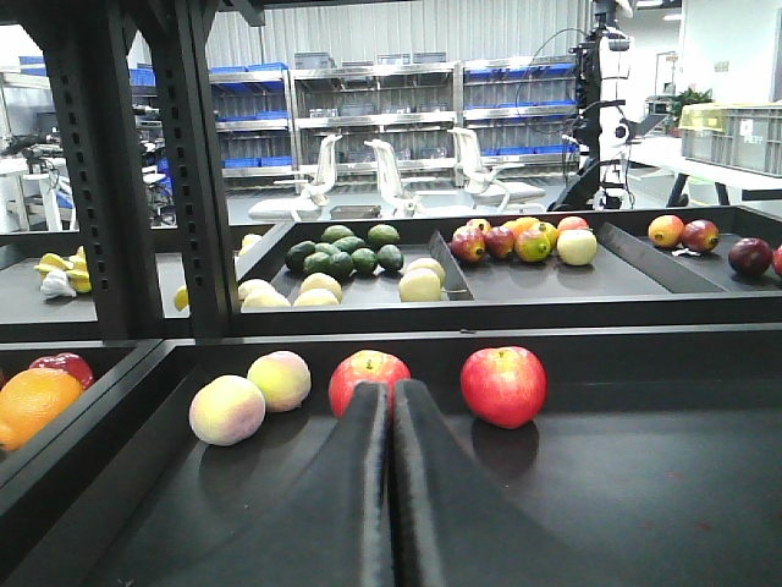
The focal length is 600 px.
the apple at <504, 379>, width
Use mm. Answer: about 97 mm
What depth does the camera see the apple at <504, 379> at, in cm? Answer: about 67.3 cm
